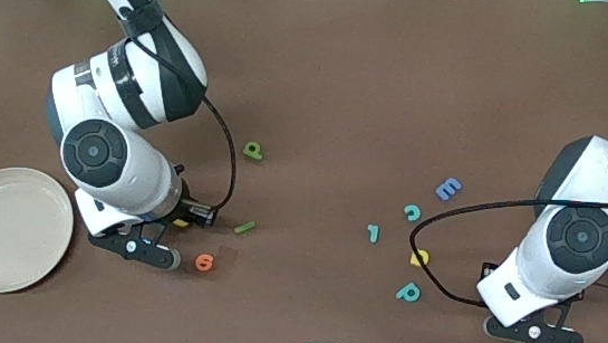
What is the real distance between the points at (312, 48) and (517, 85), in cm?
34.5
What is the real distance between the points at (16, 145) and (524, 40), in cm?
85.7
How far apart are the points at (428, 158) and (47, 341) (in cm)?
64.4
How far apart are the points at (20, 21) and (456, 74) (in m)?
0.748
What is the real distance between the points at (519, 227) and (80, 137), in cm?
66.8
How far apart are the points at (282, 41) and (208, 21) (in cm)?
13.6
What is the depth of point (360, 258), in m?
1.108
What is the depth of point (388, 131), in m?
1.179
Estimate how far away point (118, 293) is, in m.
1.089
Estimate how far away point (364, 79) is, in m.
1.207
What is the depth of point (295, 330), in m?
1.072
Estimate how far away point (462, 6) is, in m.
1.252
